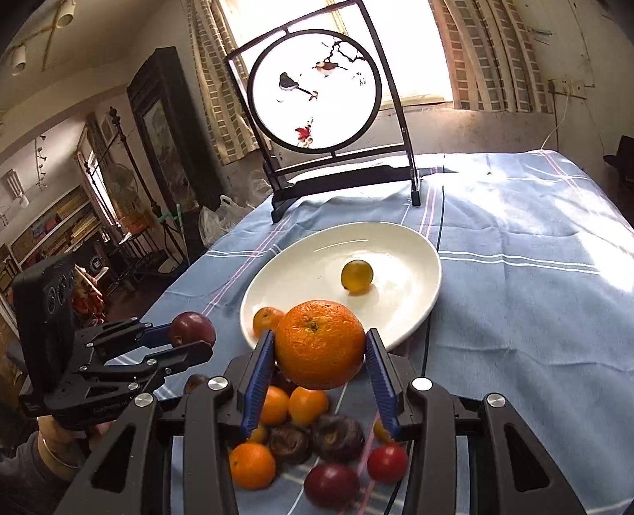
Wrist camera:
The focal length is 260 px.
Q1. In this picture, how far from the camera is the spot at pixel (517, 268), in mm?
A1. 255 mm

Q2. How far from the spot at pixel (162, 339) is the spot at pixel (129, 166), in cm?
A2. 242.7 cm

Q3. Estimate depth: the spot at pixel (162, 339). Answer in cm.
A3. 19.0 cm

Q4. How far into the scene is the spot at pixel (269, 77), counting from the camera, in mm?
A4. 474 mm

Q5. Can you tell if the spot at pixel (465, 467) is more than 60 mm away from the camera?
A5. yep

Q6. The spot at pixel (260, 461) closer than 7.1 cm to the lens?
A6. nope

